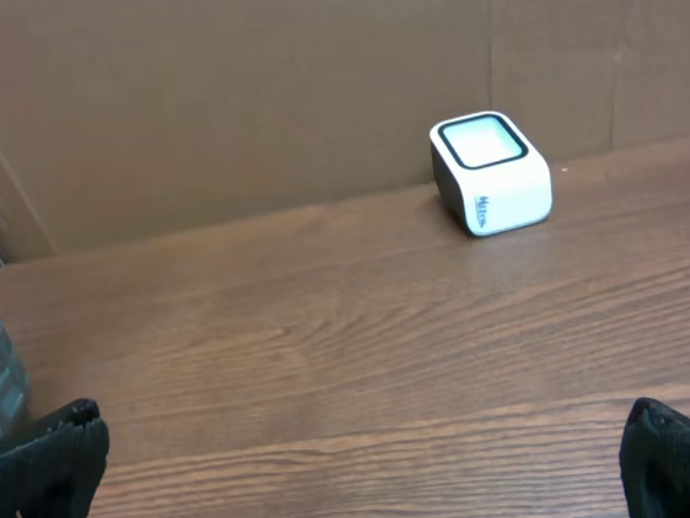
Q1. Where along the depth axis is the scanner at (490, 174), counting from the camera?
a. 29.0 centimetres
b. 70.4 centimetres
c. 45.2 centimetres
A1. c.

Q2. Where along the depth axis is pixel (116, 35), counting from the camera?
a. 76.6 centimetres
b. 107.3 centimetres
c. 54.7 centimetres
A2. c.

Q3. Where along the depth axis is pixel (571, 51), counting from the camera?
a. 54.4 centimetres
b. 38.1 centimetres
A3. a.

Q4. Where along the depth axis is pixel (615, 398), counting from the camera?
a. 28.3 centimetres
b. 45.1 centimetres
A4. a.

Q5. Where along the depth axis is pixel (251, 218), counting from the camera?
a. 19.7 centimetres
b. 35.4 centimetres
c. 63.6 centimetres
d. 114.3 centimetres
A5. c.

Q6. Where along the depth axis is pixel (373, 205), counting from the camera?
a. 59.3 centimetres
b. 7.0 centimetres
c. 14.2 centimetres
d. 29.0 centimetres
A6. a.

